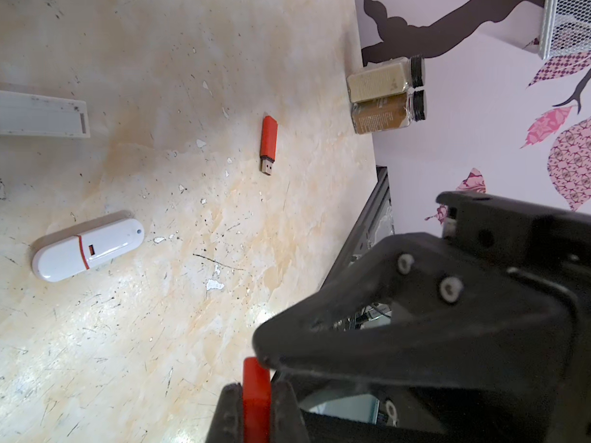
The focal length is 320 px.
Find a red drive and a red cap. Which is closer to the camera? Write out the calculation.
Red drive: at (270, 144), depth: about 31.9 cm
Red cap: at (255, 414), depth: about 8.5 cm
Compare the depths: 8.5 < 31.9
Closer: red cap
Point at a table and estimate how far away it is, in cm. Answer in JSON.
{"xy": [36, 395], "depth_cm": 15.6}
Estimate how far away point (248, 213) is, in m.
0.300
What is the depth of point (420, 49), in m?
0.591
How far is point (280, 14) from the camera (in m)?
0.344
